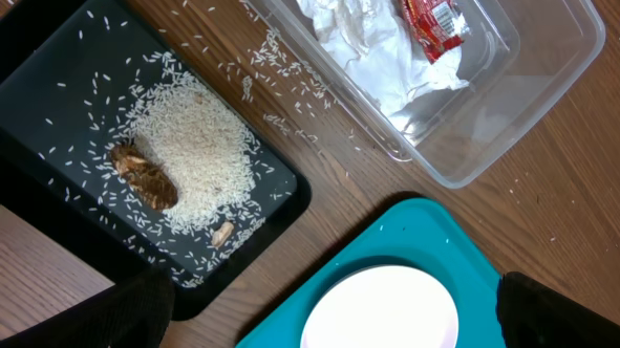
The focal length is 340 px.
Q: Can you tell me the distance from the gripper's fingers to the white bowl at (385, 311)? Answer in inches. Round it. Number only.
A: 13
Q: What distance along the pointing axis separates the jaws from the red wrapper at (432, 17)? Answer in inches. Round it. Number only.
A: 11
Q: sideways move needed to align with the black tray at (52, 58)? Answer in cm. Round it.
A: 24 left
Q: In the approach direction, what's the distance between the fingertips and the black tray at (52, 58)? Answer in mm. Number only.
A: 220
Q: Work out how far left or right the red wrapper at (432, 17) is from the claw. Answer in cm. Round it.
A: 9 right
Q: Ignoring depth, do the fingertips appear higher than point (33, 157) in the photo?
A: no
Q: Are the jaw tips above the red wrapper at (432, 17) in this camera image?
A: no
